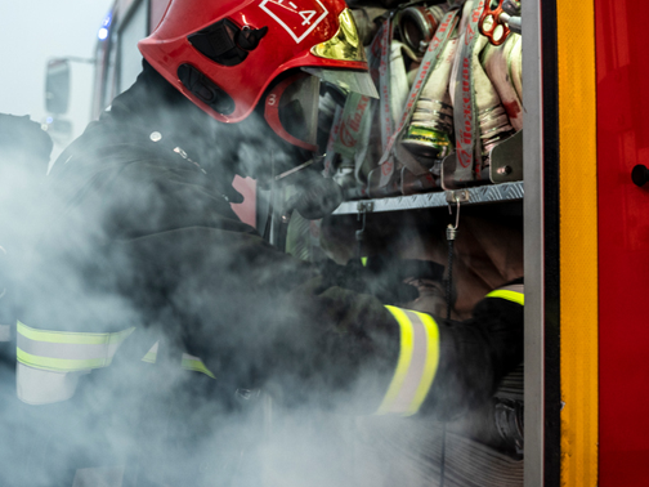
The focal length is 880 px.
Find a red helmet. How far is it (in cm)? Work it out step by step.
Location: (254, 34)
Edge pixels: (143, 39), (359, 41)
Size in the image = sqrt((359 - 143)**2 + (41 - 39)**2) = 216 px
Actual size ~ 33.0 cm
Depth = focal length * actual size / size in the image = 880 * 33.0 / 216 = 134.4 cm
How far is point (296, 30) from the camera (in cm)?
134.6
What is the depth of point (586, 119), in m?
0.94
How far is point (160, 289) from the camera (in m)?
1.06
